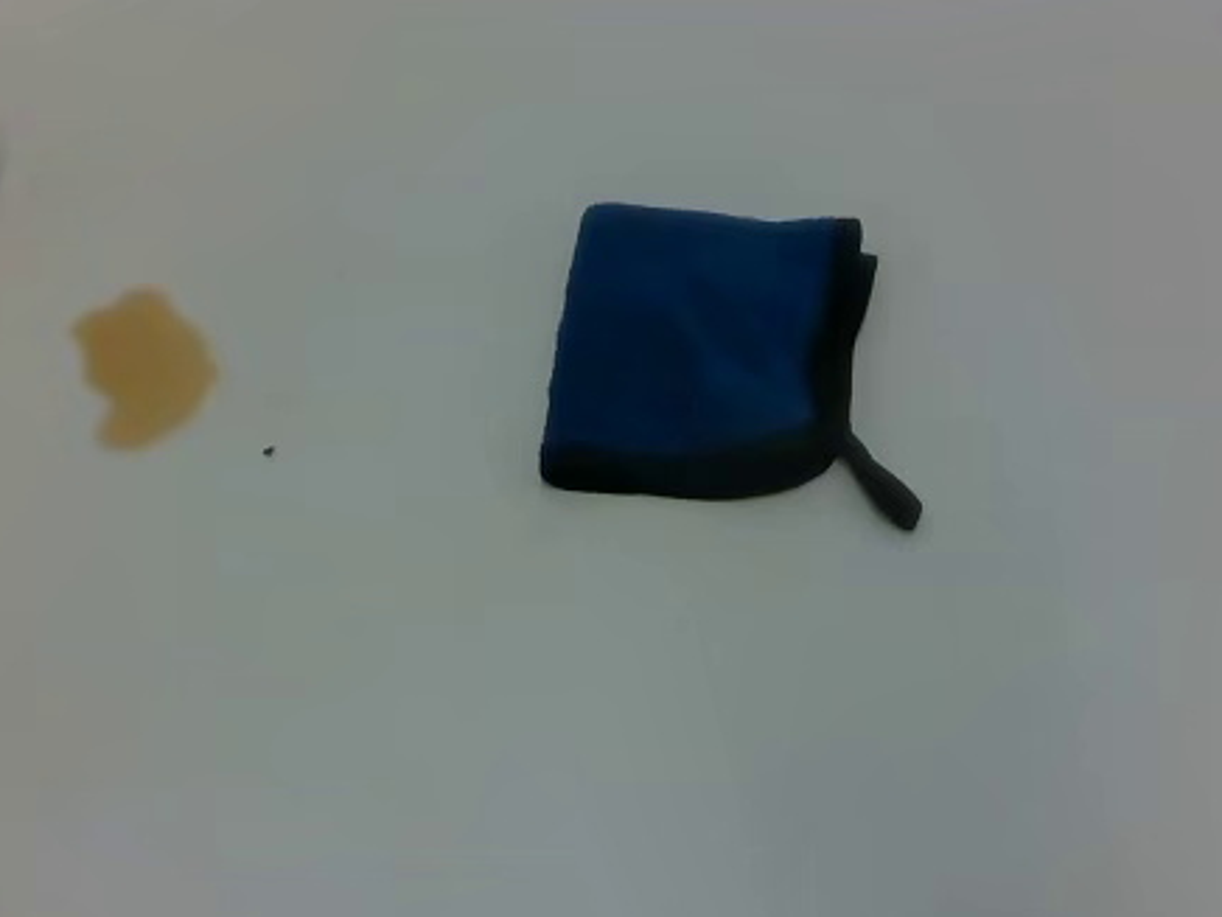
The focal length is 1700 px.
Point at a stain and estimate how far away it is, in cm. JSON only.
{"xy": [147, 357], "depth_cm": 61.9}
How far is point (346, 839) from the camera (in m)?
0.514
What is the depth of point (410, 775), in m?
0.525
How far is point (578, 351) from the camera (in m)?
0.600
